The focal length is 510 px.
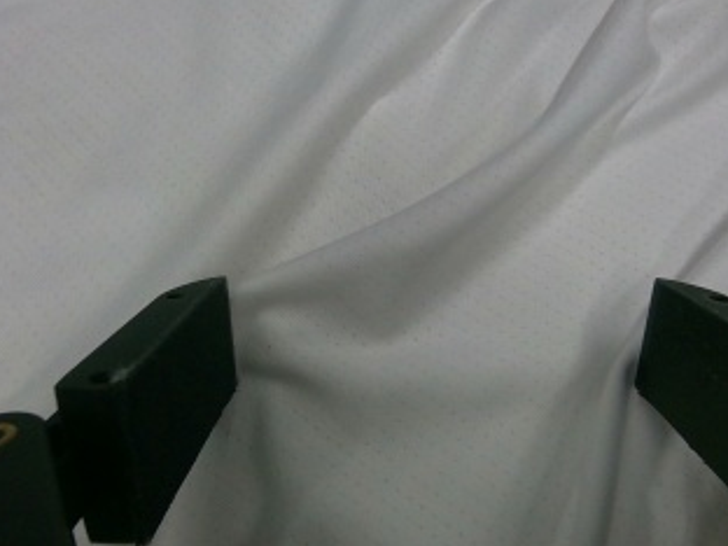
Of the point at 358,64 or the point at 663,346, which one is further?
the point at 358,64

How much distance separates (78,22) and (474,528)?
178 mm

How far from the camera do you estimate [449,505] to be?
100 mm

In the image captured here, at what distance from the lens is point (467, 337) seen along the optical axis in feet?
0.389

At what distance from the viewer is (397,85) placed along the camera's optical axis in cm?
15.4

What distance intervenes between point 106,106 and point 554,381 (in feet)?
0.484

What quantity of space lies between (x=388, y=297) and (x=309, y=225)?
1.24 inches

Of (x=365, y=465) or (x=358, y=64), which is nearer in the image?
(x=365, y=465)

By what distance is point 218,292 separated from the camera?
3.75 inches

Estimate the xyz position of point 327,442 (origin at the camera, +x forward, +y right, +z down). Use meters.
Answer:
(0.111, -0.008, 0.037)

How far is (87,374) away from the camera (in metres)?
0.068

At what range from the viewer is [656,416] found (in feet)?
0.361

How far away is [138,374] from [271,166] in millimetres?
89

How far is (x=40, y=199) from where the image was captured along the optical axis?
0.147 m

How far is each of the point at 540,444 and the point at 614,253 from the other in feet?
0.188

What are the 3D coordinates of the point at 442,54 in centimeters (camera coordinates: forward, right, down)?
(15.5, 2.4, -6.8)

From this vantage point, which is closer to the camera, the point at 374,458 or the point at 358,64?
the point at 374,458

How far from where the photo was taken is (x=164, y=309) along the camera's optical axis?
87 millimetres

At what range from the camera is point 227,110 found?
153 mm

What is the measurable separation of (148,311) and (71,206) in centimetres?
8.0

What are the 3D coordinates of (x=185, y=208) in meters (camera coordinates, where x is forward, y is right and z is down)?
(0.146, -0.050, -0.018)
